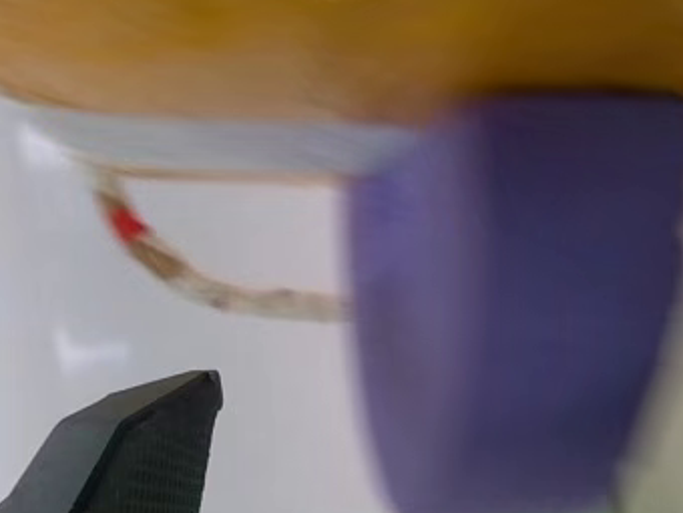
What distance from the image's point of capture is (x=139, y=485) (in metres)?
0.08

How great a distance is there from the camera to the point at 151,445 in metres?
0.08

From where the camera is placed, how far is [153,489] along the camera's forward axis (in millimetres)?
81

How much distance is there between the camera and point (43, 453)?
0.250 ft

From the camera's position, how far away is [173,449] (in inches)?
3.47
